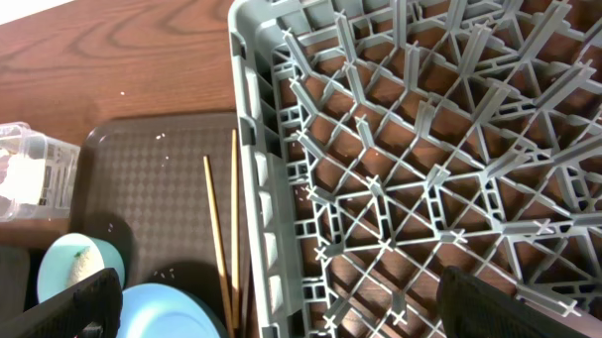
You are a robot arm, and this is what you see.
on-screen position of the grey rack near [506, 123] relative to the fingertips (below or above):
Above
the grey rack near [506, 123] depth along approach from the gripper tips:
23 cm
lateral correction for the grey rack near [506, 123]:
Right
